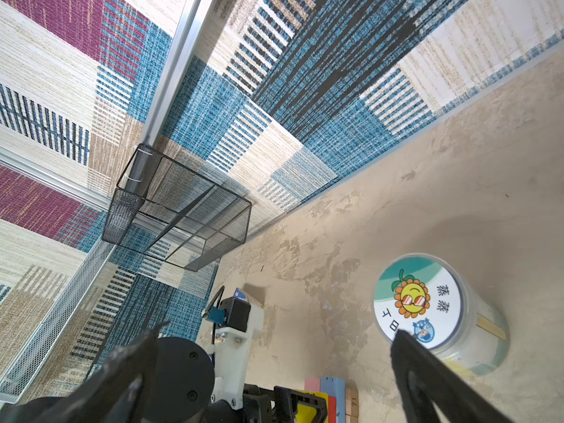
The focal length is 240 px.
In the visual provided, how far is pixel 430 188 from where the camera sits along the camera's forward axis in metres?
0.351

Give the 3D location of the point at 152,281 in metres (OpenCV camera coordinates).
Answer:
(-0.457, 0.231, 0.825)

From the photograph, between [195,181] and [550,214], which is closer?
[550,214]

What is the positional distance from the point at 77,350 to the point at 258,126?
2.469ft

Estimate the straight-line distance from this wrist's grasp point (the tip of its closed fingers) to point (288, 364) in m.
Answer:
0.375

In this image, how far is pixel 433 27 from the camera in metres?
0.334

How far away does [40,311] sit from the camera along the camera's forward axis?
624mm

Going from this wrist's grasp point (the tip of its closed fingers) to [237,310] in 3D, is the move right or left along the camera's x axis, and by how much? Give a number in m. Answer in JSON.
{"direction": "left", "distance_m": 0.046}

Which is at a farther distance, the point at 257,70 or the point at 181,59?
the point at 257,70

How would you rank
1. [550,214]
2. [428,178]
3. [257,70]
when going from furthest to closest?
[257,70] → [428,178] → [550,214]

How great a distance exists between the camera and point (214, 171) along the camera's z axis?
63.3cm

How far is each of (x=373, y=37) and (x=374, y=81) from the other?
6.2 centimetres

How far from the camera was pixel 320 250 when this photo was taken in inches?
18.86

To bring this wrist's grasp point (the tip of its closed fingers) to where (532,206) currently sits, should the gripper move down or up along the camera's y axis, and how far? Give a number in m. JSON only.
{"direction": "up", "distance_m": 0.054}

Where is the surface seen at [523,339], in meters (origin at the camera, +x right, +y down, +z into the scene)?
(0.209, 0.104, 0.213)

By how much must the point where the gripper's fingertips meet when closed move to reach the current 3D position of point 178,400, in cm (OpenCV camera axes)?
(-5.8, 5.6, 4.6)

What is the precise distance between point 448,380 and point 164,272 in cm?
93.8

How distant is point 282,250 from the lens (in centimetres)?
59.5

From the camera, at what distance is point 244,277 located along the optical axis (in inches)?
27.29

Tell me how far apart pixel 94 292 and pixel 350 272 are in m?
0.770

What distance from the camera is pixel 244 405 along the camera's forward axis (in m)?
0.217

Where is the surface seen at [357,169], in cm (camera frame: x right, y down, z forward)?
(16.1, -8.3, 51.3)

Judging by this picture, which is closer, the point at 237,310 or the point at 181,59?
the point at 237,310

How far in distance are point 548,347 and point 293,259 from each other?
0.390 m

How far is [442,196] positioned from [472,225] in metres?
0.057

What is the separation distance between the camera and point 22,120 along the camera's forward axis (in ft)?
1.863

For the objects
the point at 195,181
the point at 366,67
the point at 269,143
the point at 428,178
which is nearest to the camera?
the point at 428,178
